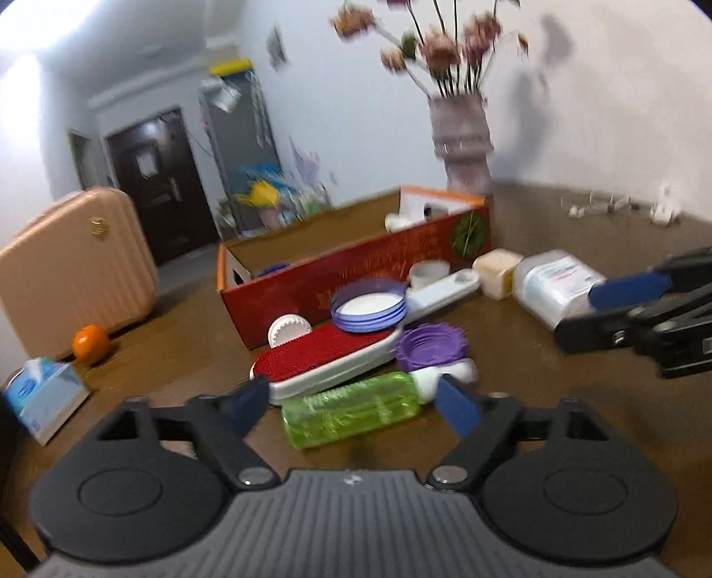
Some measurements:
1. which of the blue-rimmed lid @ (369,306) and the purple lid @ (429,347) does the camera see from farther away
the blue-rimmed lid
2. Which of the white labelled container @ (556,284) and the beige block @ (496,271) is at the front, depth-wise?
the white labelled container
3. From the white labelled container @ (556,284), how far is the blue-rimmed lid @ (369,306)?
15.9 cm
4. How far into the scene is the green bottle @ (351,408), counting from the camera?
20.1 cm
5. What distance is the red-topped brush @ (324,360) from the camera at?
24.5 cm
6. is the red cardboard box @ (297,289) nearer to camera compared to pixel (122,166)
yep
